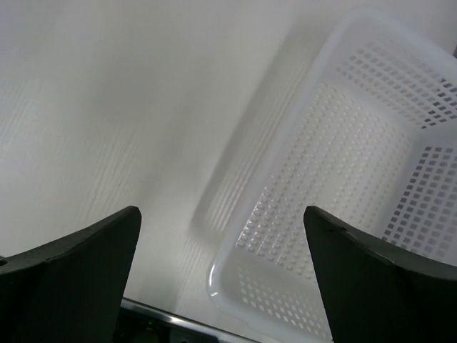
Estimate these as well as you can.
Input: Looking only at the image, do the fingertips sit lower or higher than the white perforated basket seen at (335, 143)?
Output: The fingertips are lower in the image.
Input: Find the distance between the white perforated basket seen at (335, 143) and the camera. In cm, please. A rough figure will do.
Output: It's about 39 cm away.
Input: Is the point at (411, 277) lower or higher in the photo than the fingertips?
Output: In the photo, the point at (411, 277) appears lower than the fingertips.
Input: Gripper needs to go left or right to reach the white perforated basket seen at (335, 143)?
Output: Right!
